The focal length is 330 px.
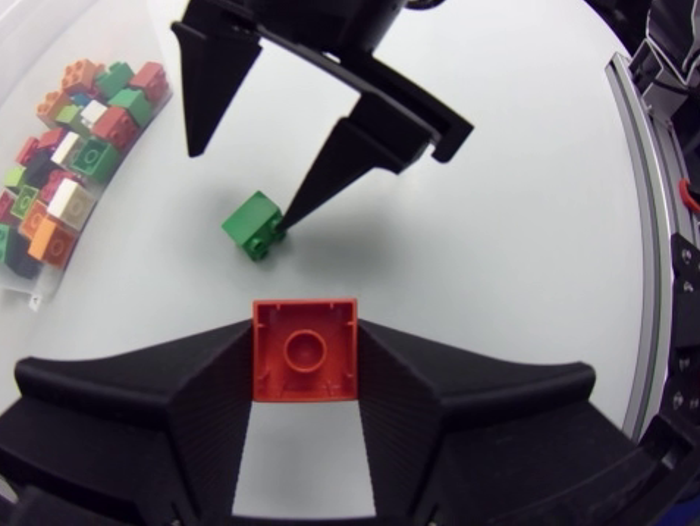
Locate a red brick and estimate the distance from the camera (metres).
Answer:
[305, 348], 0.101 metres

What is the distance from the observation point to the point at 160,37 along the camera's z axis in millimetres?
284

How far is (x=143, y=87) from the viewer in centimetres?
20.8

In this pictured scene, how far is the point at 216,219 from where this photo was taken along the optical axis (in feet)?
0.711

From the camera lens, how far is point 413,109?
0.403 ft

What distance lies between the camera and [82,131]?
168 mm

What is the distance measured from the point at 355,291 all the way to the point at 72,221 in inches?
8.85

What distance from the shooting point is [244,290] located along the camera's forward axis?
0.667ft

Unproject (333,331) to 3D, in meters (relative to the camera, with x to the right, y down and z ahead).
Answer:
(-0.005, 0.022, 0.104)

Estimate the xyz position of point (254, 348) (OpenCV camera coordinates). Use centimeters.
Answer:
(-2.8, 2.6, 9.5)

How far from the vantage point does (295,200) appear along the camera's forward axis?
152 mm

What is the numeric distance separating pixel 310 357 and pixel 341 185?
0.070 m

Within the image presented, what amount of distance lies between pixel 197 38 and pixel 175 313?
0.167 meters

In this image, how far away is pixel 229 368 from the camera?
71 mm

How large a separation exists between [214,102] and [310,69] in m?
0.141

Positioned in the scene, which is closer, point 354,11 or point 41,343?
point 354,11

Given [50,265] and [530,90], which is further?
[530,90]

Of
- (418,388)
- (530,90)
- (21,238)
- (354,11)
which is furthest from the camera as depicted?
(530,90)
